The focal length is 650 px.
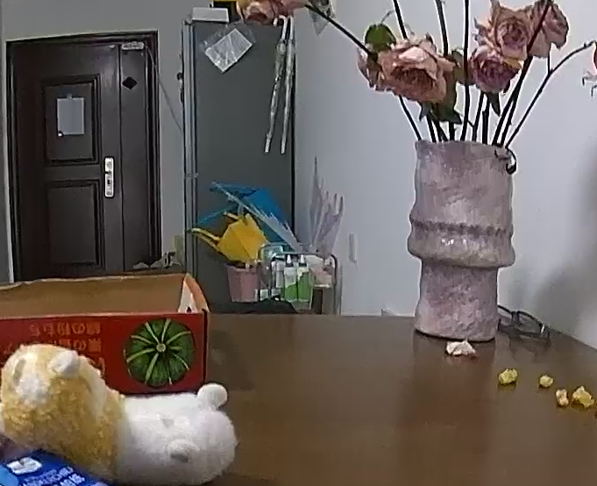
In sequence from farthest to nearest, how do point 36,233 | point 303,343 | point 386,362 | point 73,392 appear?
1. point 36,233
2. point 303,343
3. point 386,362
4. point 73,392

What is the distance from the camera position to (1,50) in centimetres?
453.6

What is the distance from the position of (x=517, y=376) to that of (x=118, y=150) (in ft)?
15.046

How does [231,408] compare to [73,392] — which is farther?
[231,408]

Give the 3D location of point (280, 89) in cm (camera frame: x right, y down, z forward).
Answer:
(-6.7, -78.0, 326.6)

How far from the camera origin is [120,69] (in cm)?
479.3

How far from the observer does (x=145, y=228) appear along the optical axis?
493.9cm

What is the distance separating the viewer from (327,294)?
7.781 feet

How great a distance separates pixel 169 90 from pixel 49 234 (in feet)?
4.755

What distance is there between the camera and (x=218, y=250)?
3.024 meters

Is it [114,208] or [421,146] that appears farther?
[114,208]

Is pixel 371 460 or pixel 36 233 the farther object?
pixel 36 233

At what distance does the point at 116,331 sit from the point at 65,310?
0.232 meters

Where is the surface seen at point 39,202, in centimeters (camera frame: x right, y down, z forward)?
(-195.5, -36.9, 476.8)

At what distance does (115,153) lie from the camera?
4849mm

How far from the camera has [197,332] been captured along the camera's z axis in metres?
0.521

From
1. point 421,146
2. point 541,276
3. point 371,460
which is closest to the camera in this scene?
point 371,460

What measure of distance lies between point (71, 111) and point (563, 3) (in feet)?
14.678

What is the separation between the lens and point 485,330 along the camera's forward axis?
77.6 cm

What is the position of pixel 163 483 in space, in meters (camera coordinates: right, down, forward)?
(-0.071, 0.129, 0.328)

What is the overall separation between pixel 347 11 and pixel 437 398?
1831 mm

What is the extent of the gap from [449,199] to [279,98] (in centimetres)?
262.0

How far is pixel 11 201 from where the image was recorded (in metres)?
4.724
